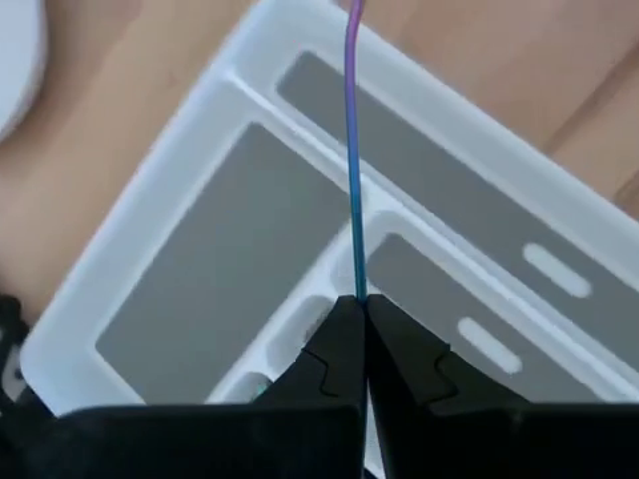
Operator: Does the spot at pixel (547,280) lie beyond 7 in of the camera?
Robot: yep
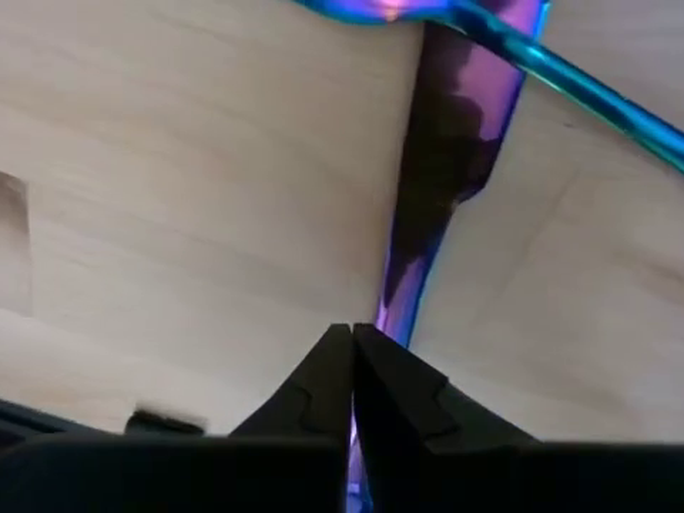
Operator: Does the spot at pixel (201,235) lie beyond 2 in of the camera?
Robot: yep
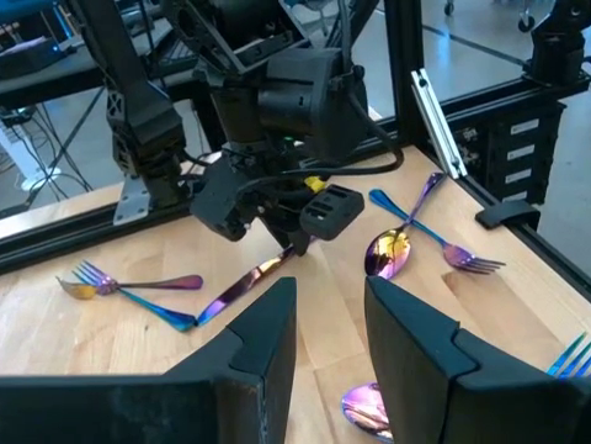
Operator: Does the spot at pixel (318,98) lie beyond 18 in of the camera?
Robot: nope
